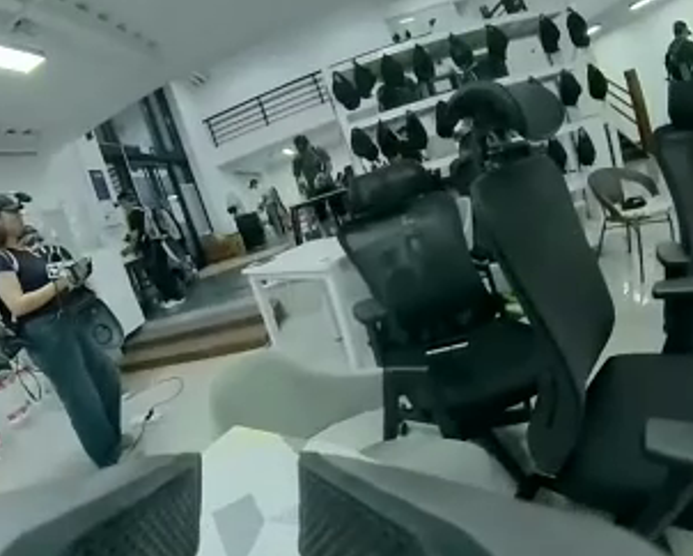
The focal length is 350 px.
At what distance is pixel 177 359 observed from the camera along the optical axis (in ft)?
9.978

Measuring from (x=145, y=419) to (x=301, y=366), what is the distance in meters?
2.012

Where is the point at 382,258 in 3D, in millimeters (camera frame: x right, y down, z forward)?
(145, -78, 1432)

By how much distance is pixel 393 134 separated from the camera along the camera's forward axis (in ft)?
7.769

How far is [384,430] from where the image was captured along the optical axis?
35.82 inches

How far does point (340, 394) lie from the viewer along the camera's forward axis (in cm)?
85.8

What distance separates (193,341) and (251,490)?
296.9cm

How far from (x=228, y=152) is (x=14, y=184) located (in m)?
3.657

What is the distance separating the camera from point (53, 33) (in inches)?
62.47

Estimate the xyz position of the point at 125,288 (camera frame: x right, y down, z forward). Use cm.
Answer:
(-248.4, 11.9, 337.7)

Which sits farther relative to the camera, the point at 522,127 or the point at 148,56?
the point at 148,56

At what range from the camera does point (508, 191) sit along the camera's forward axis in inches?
26.31

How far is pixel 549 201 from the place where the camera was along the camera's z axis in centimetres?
78.6

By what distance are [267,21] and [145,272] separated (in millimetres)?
3262

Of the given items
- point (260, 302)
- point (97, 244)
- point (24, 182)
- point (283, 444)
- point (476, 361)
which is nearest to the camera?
point (283, 444)

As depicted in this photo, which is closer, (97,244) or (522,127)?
(522,127)

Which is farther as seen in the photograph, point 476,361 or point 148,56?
point 148,56

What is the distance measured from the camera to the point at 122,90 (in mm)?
2741

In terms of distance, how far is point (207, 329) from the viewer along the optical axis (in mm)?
3107

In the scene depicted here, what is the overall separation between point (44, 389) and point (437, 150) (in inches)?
150.24

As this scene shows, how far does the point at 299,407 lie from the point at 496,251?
0.556 metres

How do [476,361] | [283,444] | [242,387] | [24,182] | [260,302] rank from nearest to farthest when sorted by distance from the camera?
[283,444] → [242,387] → [476,361] → [260,302] → [24,182]

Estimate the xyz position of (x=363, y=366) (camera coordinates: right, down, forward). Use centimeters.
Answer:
(9.3, 43.1, 170.8)
